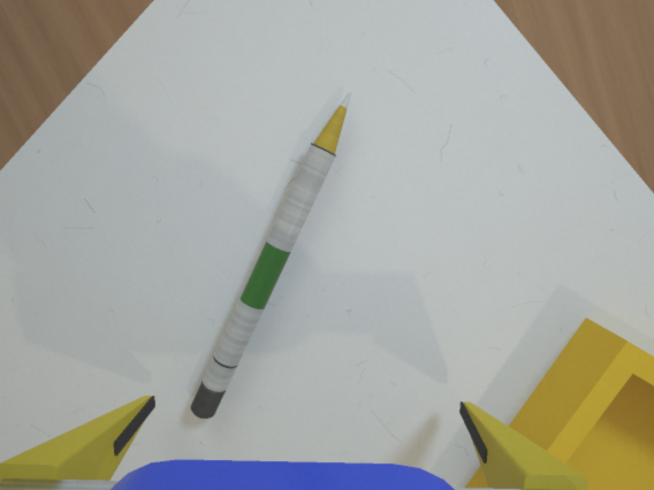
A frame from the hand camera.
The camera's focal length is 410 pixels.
Operator: Find the depth of the pen at column 270, row 265. Reply in plain English.
Robot: Depth: 12.6 centimeters.
Operator: What's the distance from my viewpoint to the spot at pixel column 176, row 160? Reply in plain English.
Robot: 13.0 centimeters or so.
Operator: Depth to the spot at pixel column 53, row 326, please. Reply in plain English.
Robot: I'd say 14.0 centimeters.
Operator: Based on this photo, what's the distance between the spot at pixel column 176, row 160 and the pen at column 270, row 265? Reply in plain English.
Robot: About 4.5 centimeters apart.
